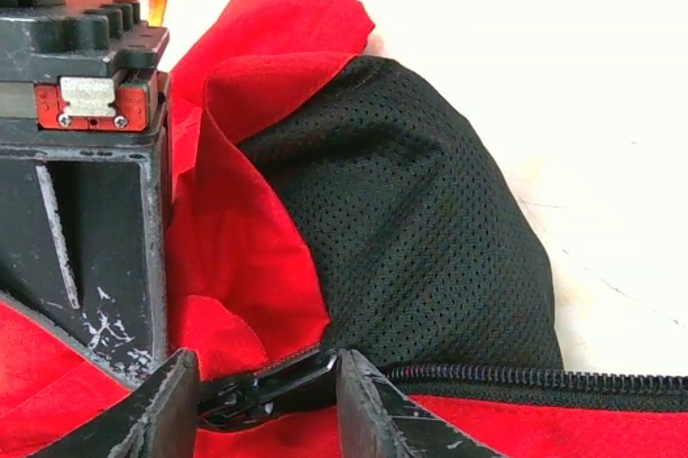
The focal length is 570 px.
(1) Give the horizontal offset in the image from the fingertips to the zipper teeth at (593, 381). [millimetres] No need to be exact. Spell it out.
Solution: right: seventy millimetres
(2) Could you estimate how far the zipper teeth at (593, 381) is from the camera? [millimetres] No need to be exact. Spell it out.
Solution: one hundred twenty-one millimetres
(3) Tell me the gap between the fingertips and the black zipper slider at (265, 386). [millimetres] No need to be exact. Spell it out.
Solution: six millimetres
